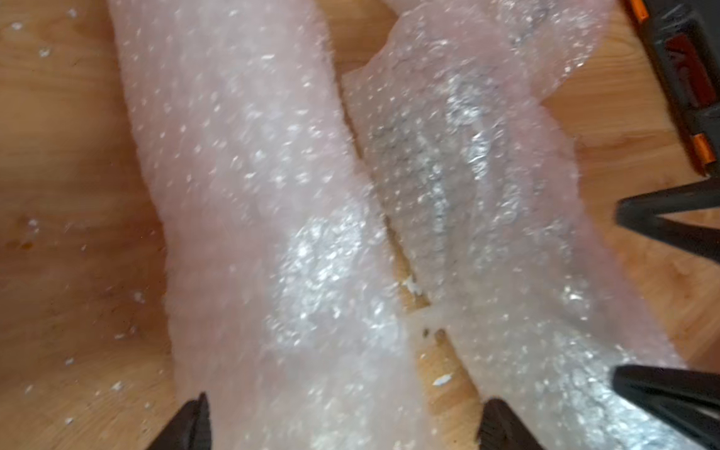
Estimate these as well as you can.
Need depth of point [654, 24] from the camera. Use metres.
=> 0.518
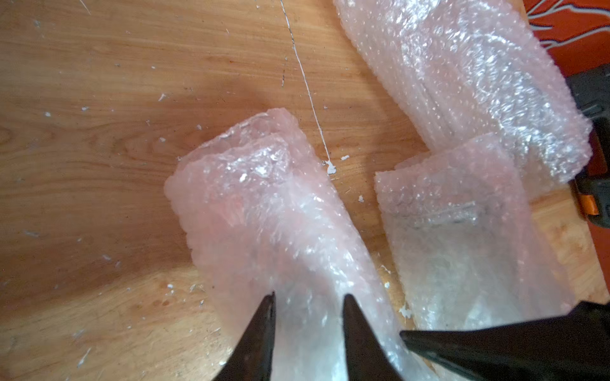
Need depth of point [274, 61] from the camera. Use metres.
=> 0.203
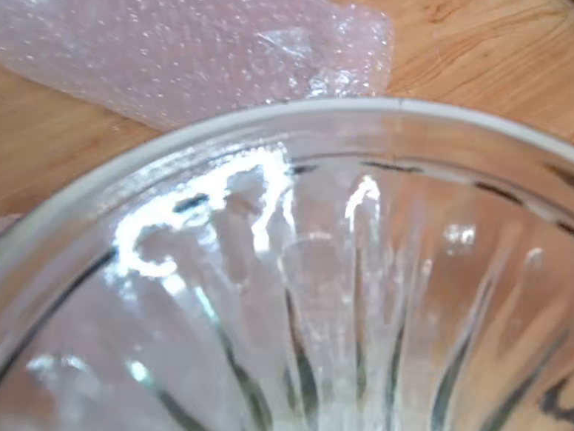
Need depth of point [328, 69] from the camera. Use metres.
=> 0.282
